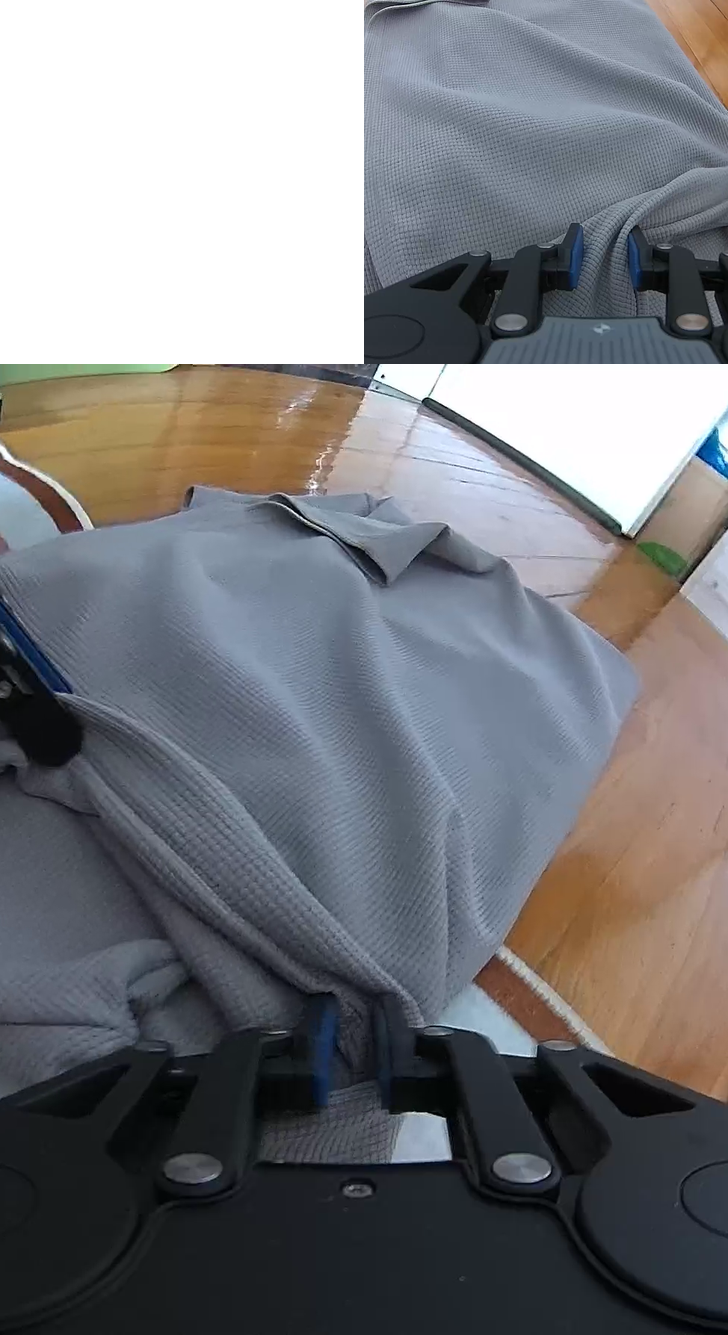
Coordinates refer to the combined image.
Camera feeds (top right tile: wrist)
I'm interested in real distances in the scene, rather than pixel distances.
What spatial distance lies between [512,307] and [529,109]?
11.1 centimetres

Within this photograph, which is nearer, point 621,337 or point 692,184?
point 621,337

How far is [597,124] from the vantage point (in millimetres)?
156

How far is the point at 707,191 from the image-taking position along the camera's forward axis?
0.14 metres

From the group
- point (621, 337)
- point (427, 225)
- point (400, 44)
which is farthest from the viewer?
point (400, 44)

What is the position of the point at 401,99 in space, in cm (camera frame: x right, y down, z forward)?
(-8.3, -4.5, 15.8)

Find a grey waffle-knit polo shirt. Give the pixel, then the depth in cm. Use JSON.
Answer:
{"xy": [521, 104], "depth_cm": 16.2}

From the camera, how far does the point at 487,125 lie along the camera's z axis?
0.15 meters

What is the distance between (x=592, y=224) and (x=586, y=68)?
0.10 m

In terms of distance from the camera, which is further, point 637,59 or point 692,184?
point 637,59

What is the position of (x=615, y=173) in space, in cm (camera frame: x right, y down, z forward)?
(3.5, -0.4, 15.1)

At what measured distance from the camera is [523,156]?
149 millimetres

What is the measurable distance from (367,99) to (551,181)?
0.12 metres

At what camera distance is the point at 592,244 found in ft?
0.43

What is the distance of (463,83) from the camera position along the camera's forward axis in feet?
0.56

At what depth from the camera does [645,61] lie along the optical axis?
199mm

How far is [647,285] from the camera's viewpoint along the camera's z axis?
0.09m

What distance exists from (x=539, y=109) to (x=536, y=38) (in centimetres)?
6.2
